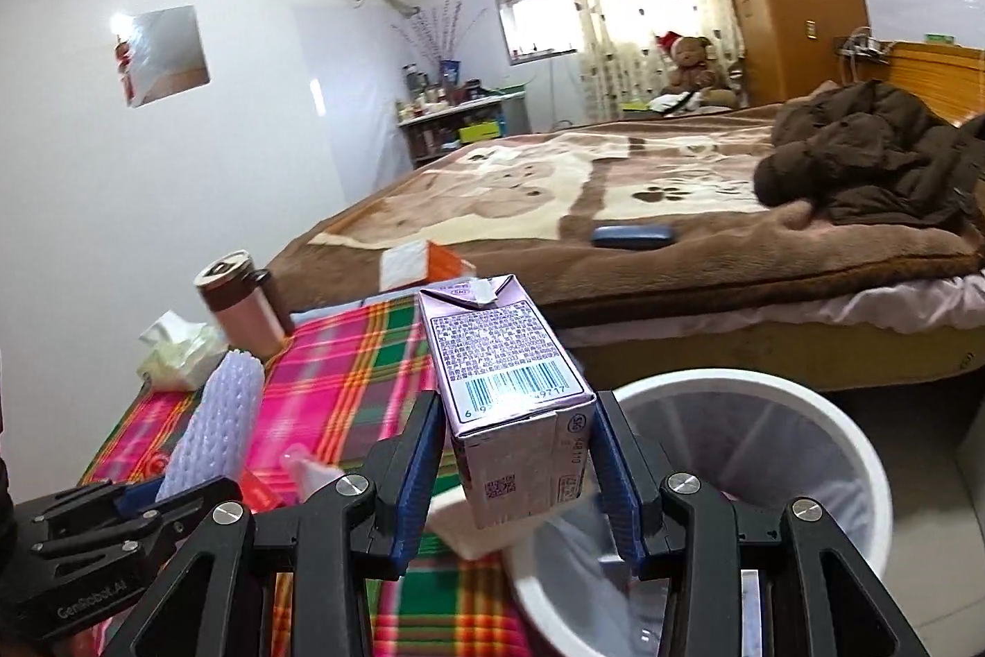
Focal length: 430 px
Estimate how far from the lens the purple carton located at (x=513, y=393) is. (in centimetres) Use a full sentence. Measured from the camera, the purple carton located at (x=513, y=393) is 10.3 centimetres away.
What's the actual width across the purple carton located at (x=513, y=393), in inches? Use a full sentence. The purple carton located at (x=513, y=393) is roughly 1.4 inches across.
